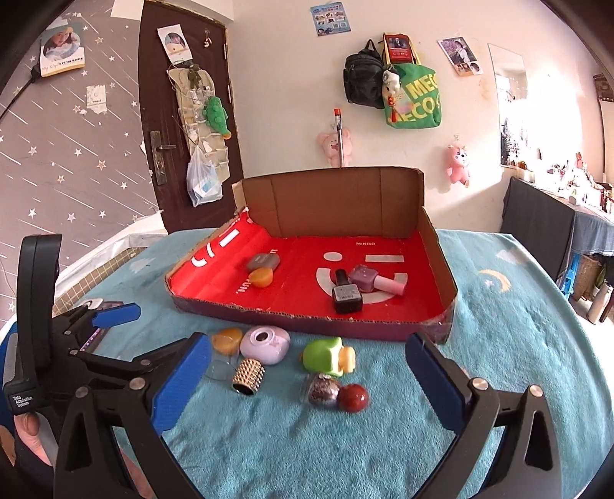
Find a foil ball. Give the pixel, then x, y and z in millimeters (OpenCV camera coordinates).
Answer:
(323, 389), at (13, 100, 172)

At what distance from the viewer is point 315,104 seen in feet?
3.856

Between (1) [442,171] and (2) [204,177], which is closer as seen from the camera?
(2) [204,177]

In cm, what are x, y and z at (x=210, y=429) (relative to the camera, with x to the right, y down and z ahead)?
(-8.8, 14.8, 16.3)

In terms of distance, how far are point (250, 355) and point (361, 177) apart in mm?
339

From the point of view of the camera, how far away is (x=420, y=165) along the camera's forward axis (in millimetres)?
1210

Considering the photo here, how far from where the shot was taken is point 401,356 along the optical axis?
0.705ft

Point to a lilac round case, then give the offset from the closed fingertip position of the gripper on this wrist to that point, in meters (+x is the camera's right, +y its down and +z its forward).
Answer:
(266, 344), offset (-0.043, 0.042, 0.095)

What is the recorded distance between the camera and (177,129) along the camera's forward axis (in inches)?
34.98

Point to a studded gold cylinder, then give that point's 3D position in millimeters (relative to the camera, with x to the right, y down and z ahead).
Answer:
(248, 375), at (-54, 100, 195)

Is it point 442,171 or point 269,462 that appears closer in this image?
point 269,462

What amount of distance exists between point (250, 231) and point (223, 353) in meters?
0.296

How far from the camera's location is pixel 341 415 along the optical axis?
171 millimetres

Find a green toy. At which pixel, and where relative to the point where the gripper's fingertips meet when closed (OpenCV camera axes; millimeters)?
(326,355), offset (15, 40, 64)

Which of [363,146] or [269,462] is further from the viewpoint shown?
[363,146]

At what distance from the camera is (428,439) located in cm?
13.3

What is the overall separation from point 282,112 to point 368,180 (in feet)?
3.979

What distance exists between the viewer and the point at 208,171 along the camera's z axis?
1.039m

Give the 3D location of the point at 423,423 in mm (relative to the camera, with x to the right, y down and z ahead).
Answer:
(97, 131, 147)

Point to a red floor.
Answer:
[418,266]

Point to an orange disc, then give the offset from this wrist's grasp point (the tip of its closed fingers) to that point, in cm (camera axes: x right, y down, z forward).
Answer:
[227, 339], offset (-8.9, 4.4, 11.2)

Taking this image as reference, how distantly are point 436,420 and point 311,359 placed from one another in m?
0.126

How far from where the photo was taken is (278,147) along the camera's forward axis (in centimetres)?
138.3
